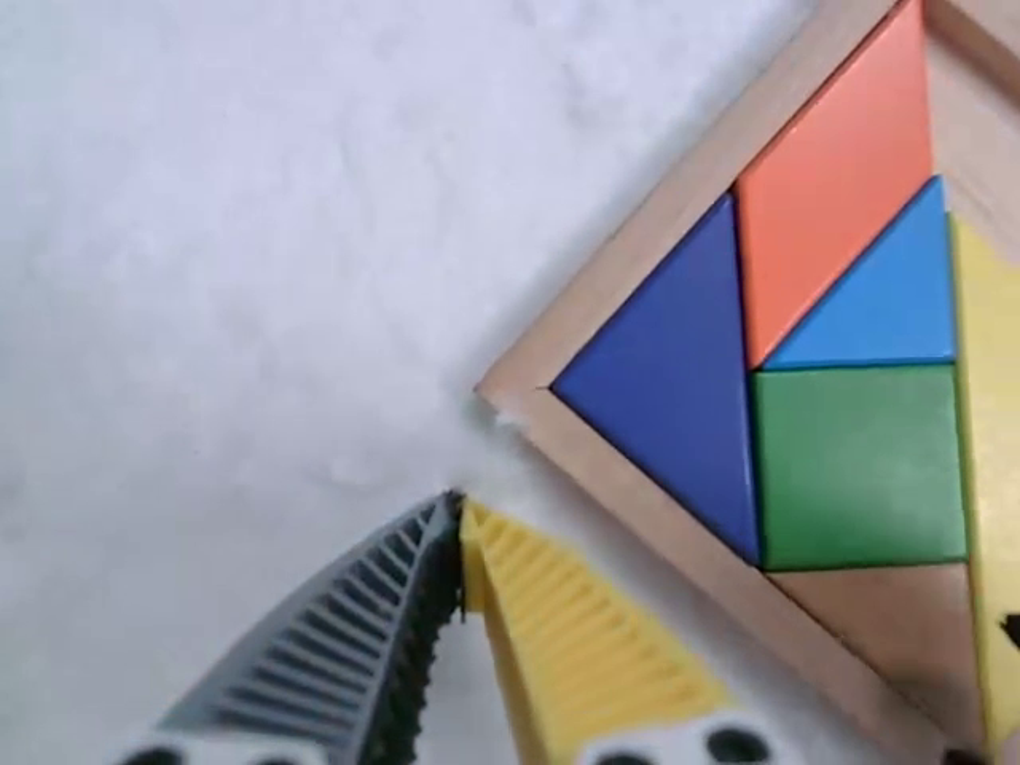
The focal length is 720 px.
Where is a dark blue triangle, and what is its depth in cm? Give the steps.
Location: (670, 384)
Opposite edges: (555, 393), (746, 379)
Size in the image = sqrt((746 - 555)^2 + (393 - 379)^2) = 192 px
Physical size: about 3.6 cm
Depth = focal length * physical size / size in the image = 720 * 3.6 / 192 = 13.5 cm
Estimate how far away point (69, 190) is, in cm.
14.7
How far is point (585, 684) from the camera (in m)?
0.087
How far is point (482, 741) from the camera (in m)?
0.135
